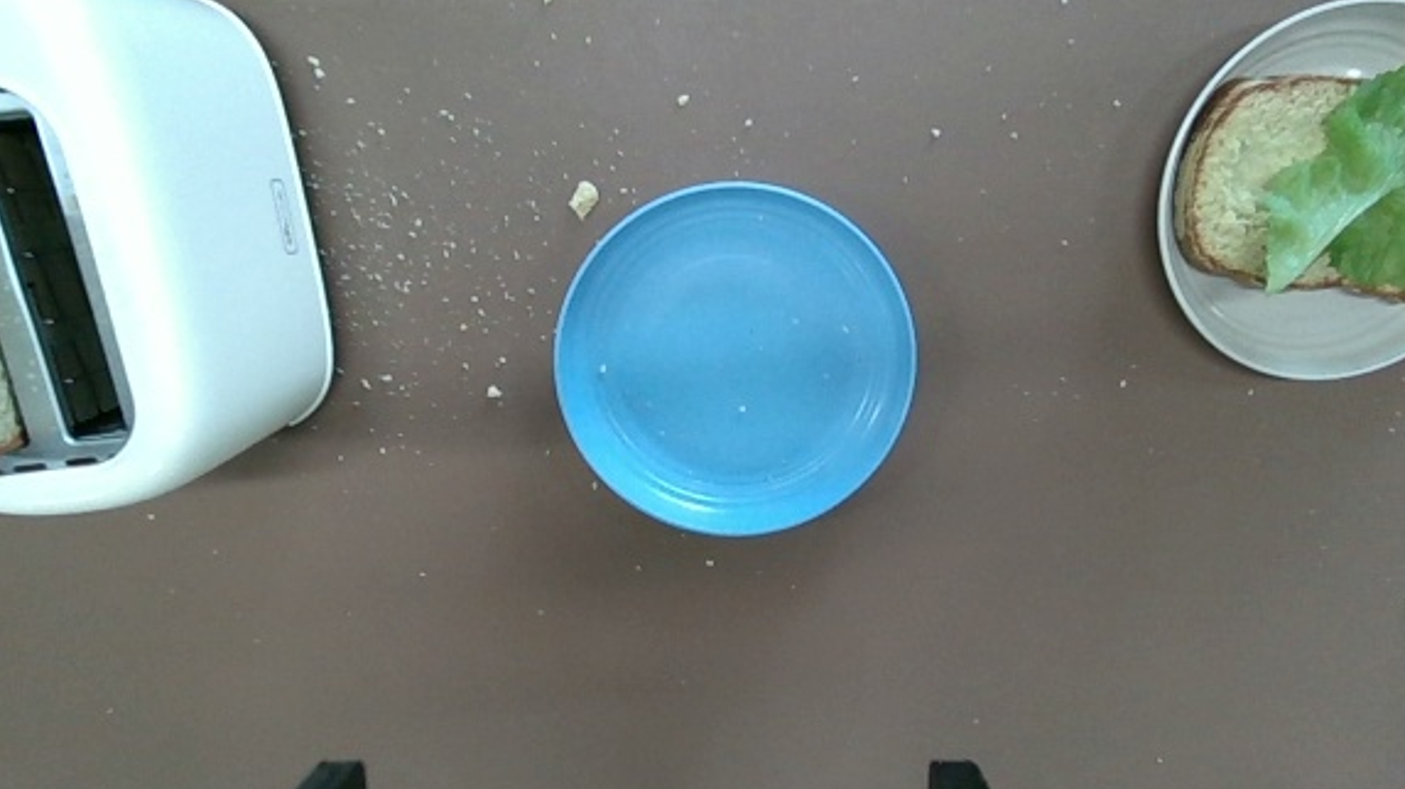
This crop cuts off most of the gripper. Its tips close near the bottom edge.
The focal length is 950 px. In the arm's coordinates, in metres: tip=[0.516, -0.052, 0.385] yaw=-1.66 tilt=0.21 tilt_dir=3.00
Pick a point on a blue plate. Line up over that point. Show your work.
Blue plate: pixel (734, 332)
Spot straight below the gripper: (700, 327)
Error right in the image ~ 0.018 m
Error up in the image ~ -0.003 m
Image right, in the arm's axes = (cos(yaw), sin(yaw)) = (cos(-1.66), sin(-1.66)) = (-0.089, -0.996)
Image up, in the arm's axes = (-sin(yaw), cos(yaw)) = (0.996, -0.089)
Move = error right * image right + error up * image up = 0.018 * (-0.089, -0.996) + (-0.003) * (0.996, -0.089) = (-0.005, -0.018) m
Target = tip + move = (0.516, -0.052) + (-0.005, -0.018) = (0.511, -0.070) m
Distance to move = sqrt((-0.005)**2 + (-0.018)**2) = 0.019 m
Lined up to begin with (within 0.02 m)? 0.019 < 0.02, so yes
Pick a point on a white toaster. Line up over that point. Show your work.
White toaster: pixel (101, 111)
Spot straight below the gripper: (700, 327)
Error right in the image ~ -0.221 m
Error up in the image ~ 0.118 m
Image right, in the arm's axes = (cos(yaw), sin(yaw)) = (cos(-1.66), sin(-1.66)) = (-0.089, -0.996)
Image up, in the arm's axes = (-sin(yaw), cos(yaw)) = (0.996, -0.089)
Move = error right * image right + error up * image up = -0.221 * (-0.089, -0.996) + 0.118 * (0.996, -0.089) = (0.137, 0.210) m
Target = tip + move = (0.516, -0.052) + (0.137, 0.210) = (0.653, 0.158) m
Distance to move = sqrt(0.137**2 + 0.210**2) = 0.251 m
Lined up to begin with (within 0.02 m)? 0.251 >= 0.02, so no
